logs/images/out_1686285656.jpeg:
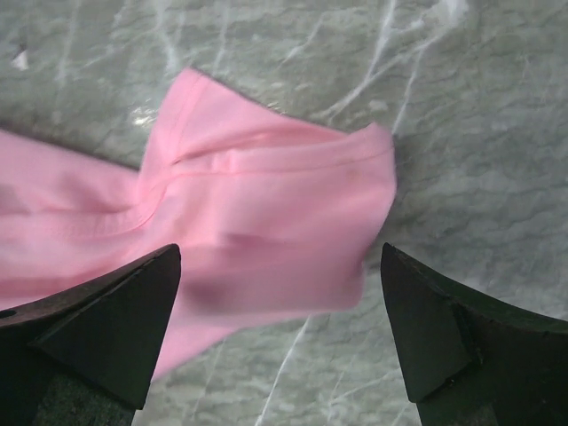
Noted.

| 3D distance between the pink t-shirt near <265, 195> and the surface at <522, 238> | 5.2 in |
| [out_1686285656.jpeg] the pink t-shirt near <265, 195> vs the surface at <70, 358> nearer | the surface at <70, 358> |
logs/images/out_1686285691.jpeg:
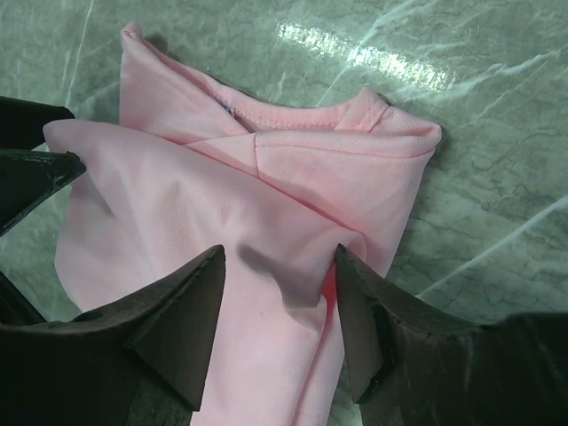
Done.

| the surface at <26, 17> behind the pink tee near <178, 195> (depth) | 4.7 in |
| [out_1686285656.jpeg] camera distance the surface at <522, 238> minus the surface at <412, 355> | 2.6 in |
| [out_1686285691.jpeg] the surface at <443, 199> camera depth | 6.1 in |
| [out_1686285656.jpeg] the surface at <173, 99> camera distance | 7.3 in |
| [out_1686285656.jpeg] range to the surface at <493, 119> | 6.5 in |
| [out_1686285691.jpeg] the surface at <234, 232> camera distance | 6.3 in |
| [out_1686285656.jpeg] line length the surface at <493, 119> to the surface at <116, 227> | 7.9 in |
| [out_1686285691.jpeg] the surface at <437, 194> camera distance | 6.2 in |
